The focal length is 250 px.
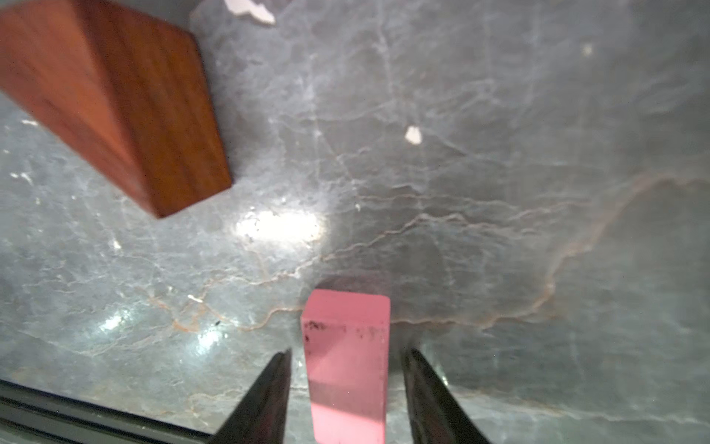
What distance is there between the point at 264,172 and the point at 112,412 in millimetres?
197

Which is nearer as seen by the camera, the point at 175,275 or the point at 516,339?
the point at 516,339

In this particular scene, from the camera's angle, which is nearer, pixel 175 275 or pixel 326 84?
pixel 326 84

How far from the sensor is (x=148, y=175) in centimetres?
6.0

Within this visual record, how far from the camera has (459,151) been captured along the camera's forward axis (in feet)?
0.22

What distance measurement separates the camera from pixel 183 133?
66 mm

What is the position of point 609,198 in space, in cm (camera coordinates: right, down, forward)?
(6.8, -0.5, 6.4)

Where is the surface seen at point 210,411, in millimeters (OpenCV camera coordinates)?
(-75, 97, 136)

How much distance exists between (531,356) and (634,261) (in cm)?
4.0

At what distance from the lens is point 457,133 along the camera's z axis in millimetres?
66

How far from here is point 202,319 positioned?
4.38 inches

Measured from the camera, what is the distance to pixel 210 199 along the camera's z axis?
0.290ft

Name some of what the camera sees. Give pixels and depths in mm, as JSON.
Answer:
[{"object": "small pink block", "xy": [348, 384], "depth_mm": 86}]

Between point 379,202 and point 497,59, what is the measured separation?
44mm

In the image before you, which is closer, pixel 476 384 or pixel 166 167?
pixel 166 167

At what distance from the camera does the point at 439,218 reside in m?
0.07

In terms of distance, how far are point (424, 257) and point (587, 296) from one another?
1.91 inches

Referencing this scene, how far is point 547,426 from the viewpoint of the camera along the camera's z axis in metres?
0.10
